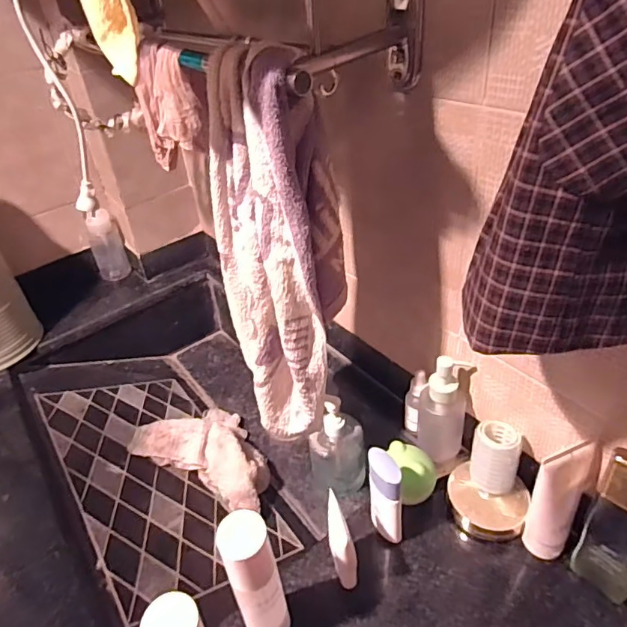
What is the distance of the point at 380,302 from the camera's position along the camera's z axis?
640 mm

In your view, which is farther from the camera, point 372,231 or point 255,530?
point 372,231

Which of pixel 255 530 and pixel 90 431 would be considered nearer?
pixel 255 530

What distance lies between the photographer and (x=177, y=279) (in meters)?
1.002

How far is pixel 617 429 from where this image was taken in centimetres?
44.3

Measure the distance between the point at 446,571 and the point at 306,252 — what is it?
0.356 m

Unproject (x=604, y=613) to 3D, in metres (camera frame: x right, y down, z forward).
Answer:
(0.266, 0.273, 0.489)

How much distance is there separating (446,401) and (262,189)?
1.061 feet

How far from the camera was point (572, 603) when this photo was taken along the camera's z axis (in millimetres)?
495

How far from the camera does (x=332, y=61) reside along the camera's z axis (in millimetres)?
384

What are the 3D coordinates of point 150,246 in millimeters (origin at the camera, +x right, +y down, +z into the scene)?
(-326, -135, 963)

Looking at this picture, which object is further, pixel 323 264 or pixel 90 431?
pixel 90 431

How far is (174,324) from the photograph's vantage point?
3.460ft

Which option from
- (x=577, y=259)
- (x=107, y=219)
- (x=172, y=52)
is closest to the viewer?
(x=577, y=259)

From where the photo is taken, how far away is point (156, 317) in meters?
1.027

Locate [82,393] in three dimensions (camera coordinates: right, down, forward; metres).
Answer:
(-0.403, 0.136, 0.853)

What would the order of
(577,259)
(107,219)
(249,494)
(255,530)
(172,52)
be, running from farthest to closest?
(107,219) > (249,494) > (172,52) > (255,530) > (577,259)

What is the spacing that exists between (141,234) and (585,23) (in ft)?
2.797

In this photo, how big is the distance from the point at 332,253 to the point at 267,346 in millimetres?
123

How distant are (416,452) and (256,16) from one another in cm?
54.2

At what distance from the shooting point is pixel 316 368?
0.526 m

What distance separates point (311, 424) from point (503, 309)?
320 mm

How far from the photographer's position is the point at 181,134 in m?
0.495
